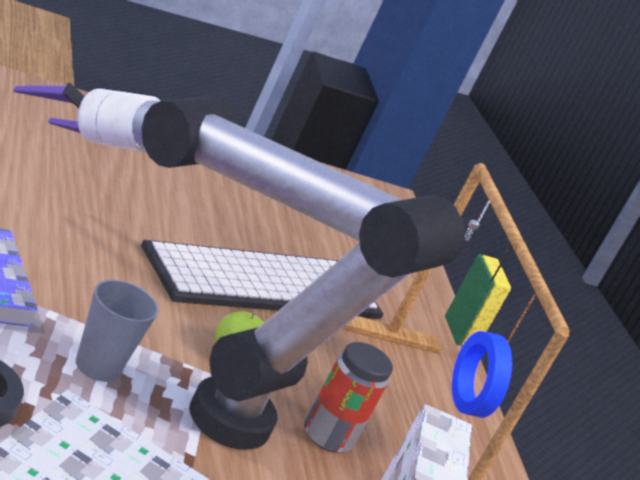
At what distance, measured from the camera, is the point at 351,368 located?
2.017 m

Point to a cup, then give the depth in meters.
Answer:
(114, 328), 1.944 meters

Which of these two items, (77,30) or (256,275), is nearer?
(256,275)

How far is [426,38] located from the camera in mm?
3586

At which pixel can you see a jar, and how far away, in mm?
[348,397], 2027 mm

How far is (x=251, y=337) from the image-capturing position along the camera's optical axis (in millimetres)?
1948

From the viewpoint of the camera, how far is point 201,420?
1987 millimetres

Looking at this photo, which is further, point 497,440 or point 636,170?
point 636,170

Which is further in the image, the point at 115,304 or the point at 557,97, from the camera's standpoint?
the point at 557,97

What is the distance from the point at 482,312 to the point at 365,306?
0.331 meters

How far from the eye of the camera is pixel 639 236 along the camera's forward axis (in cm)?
493.3

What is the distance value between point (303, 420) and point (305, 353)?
0.202m

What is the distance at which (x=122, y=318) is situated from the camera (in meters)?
1.934

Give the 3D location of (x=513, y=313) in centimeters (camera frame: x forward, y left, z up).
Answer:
(468.1, -56.1, -21.3)

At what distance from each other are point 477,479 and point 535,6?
3909 mm

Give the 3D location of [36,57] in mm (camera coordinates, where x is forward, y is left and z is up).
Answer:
(4160, 730, 470)

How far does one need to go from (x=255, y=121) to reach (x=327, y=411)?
2.179 meters

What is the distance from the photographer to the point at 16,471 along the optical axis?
1788mm

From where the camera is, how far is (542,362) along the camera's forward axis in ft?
6.389
